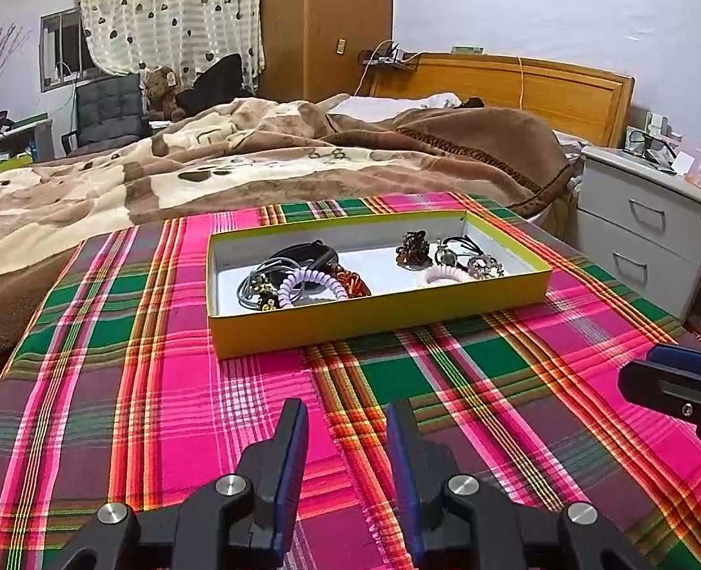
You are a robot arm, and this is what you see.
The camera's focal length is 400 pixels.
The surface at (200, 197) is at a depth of 743 millimeters.
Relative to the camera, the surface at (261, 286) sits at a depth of 304 millimeters.
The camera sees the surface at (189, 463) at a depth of 180 millimeters.
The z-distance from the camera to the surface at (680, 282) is 702 millimeters.
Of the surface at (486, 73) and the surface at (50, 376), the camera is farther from the surface at (486, 73).
